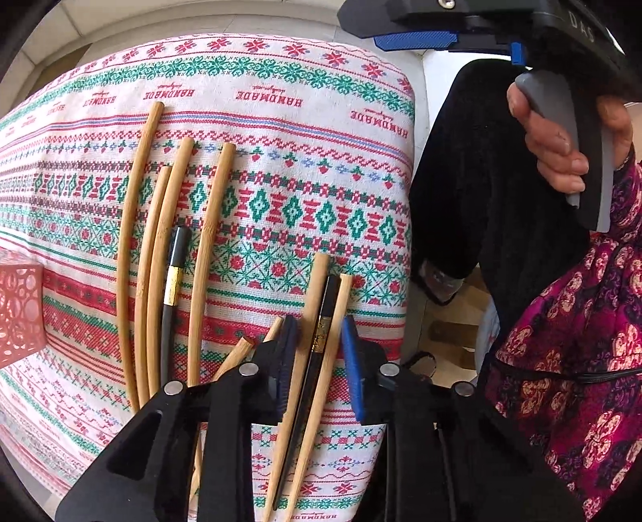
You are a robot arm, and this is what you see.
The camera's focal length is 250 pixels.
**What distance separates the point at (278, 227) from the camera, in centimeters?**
roughly 11.7 cm

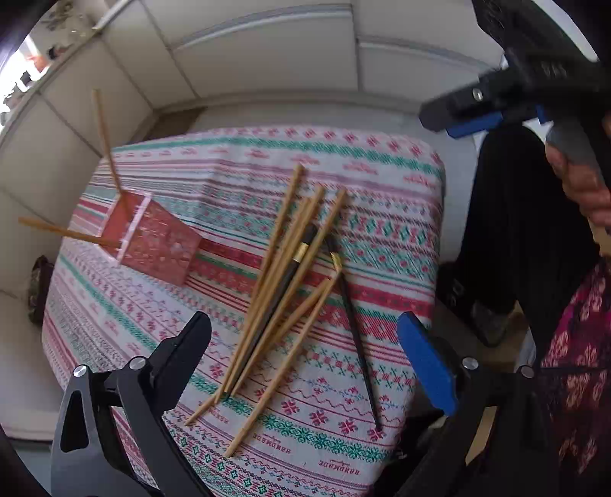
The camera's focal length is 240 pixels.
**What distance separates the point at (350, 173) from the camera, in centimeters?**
roughly 26.3 cm

